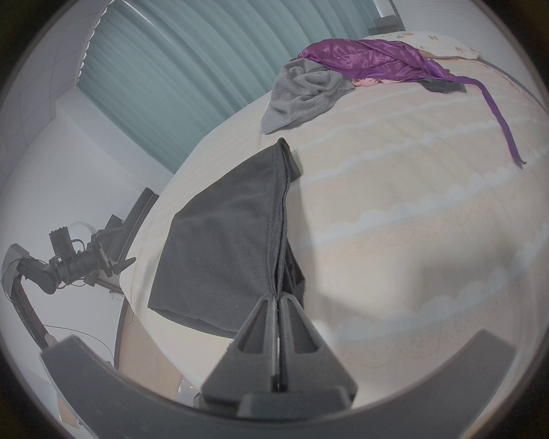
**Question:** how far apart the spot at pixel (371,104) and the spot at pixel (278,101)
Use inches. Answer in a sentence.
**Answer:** The Euclidean distance from the spot at pixel (371,104) to the spot at pixel (278,101) measures 7.3 in.

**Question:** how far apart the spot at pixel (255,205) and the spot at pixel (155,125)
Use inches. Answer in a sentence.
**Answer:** The Euclidean distance from the spot at pixel (255,205) to the spot at pixel (155,125) measures 93.7 in.

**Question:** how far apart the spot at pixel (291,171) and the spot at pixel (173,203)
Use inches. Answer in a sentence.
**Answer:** The Euclidean distance from the spot at pixel (291,171) to the spot at pixel (173,203) measures 19.9 in.

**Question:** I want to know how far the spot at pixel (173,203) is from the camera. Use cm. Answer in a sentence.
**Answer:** Along the camera's viewing axis, the spot at pixel (173,203) is 48.9 cm out.

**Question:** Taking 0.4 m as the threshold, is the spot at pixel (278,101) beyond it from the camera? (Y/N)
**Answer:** N.

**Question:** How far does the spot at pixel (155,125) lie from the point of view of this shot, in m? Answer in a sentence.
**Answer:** The spot at pixel (155,125) is at a depth of 1.434 m.

